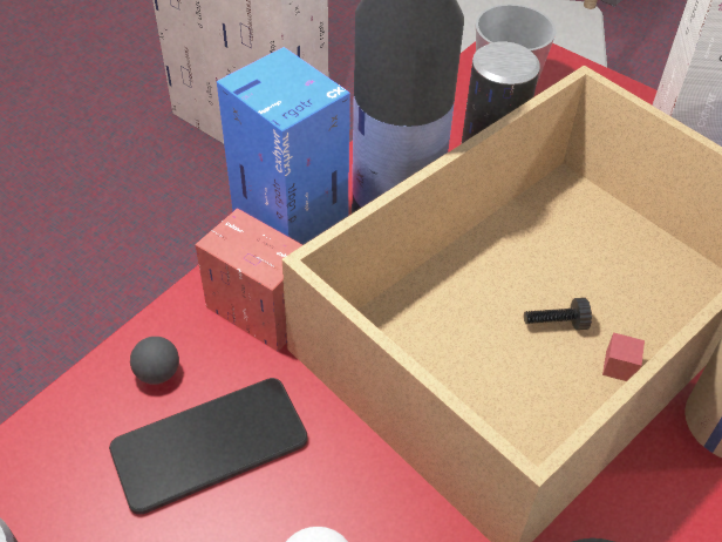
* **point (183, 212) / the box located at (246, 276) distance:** 1503 mm.
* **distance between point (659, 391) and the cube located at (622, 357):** 67 mm.
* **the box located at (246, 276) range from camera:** 730 mm.
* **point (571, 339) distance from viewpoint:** 795 mm.
